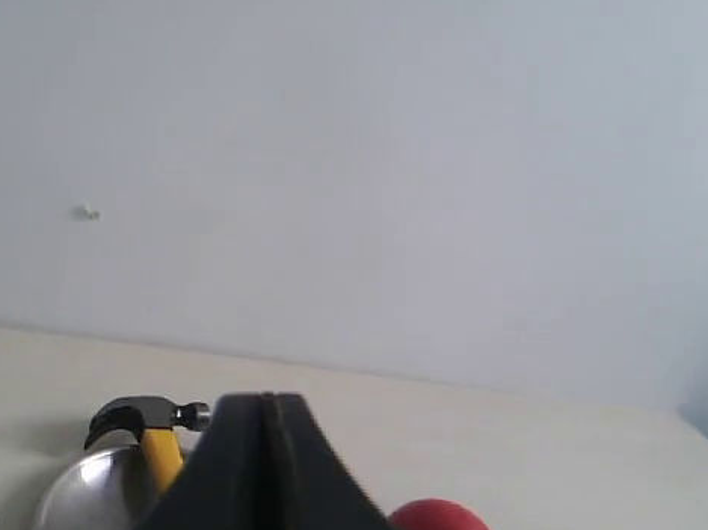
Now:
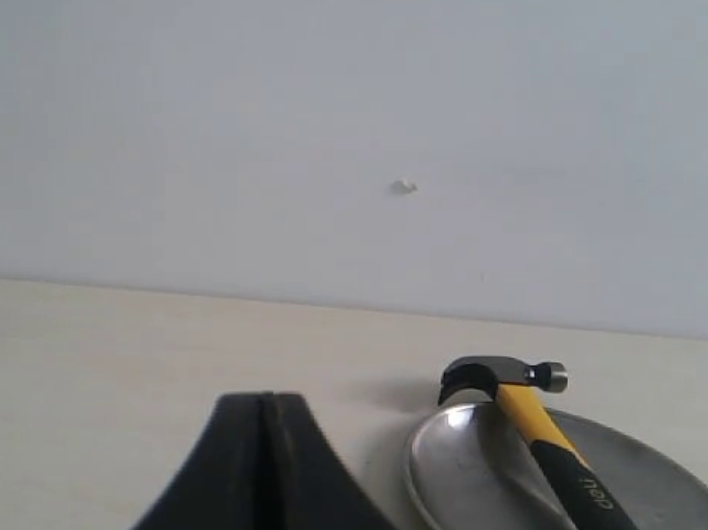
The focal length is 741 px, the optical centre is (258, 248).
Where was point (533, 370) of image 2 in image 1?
[180, 411]
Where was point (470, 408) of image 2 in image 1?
[114, 453]
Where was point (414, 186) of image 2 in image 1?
[96, 214]
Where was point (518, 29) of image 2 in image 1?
[209, 82]
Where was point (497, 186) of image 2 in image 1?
[177, 224]
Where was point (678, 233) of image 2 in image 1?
[326, 282]
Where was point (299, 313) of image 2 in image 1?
out of view
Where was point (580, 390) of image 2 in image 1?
hidden
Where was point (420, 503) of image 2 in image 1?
out of view
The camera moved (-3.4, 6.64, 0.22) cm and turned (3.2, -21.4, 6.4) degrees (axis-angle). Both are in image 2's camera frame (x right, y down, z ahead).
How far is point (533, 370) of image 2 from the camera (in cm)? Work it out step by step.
Match in image 1: (180, 411)
Lens distortion: small
Without the rotation = (180, 411) rotated by (-3.2, 21.4, -6.4) degrees = (485, 454)
Disparity in y = 454 - 370 = 84 px
Pixels from centre = 454 - 248 = 206 px
Depth = (focal length * move down - pixels from centre * move ahead) / disparity = (741 * 6.64 - 206 * 0.22) / 84 = (4920.24 - 45.32) / 84 = 4874.92 / 84 = 58.0 cm
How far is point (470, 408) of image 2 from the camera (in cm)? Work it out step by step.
Match in image 1: (114, 453)
Lens distortion: small
Without the rotation = (114, 453) rotated by (-3.2, 21.4, -6.4) degrees = (420, 499)
Disparity in y = 499 - 408 = 91 px
Pixels from centre = 499 - 248 = 251 px
Depth = (focal length * move down - pixels from centre * move ahead) / disparity = (741 * 6.64 - 251 * 0.22) / 91 = (4920.24 - 55.22) / 91 = 4865.02 / 91 = 53.5 cm
